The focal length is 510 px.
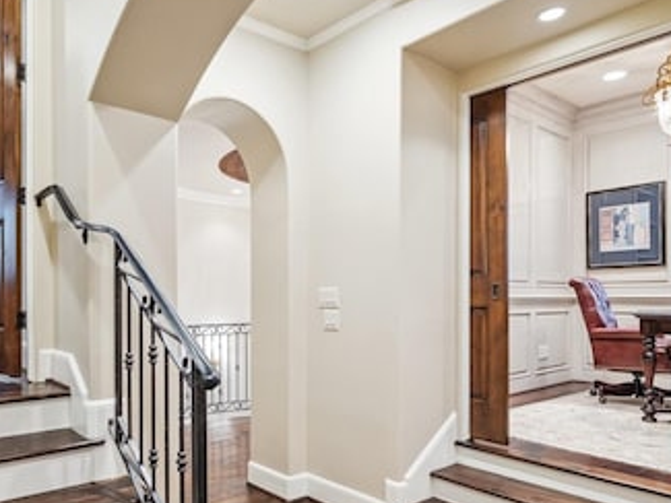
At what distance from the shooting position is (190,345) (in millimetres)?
1464

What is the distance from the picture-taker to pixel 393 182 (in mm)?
3044

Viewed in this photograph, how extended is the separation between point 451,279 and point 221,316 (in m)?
6.09

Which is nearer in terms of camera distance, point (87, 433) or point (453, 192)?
point (87, 433)

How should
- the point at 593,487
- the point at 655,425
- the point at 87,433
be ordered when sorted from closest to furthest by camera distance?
the point at 87,433
the point at 593,487
the point at 655,425

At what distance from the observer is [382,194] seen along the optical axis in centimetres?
309

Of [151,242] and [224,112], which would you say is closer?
[151,242]

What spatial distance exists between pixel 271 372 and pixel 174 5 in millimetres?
2342

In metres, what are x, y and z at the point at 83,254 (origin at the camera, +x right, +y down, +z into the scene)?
(-1.09, 0.01, 2.01)

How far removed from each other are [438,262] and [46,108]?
2.37m

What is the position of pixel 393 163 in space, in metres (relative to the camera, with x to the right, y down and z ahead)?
(0.27, -0.47, 3.05)

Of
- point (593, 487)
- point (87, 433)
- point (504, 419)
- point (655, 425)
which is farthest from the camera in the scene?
point (655, 425)

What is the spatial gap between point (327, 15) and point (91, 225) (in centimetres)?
211

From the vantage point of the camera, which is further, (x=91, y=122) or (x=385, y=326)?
(x=385, y=326)

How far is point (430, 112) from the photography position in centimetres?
330

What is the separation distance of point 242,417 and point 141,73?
440 centimetres

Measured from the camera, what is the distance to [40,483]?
163cm

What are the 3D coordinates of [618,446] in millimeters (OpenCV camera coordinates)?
(1719, 1265, 3544)

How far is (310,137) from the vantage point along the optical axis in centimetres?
355

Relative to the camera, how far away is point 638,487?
260cm

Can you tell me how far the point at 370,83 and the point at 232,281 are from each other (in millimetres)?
6182

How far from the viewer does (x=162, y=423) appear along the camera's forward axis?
2.02 meters

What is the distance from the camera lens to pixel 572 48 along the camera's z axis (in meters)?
3.10
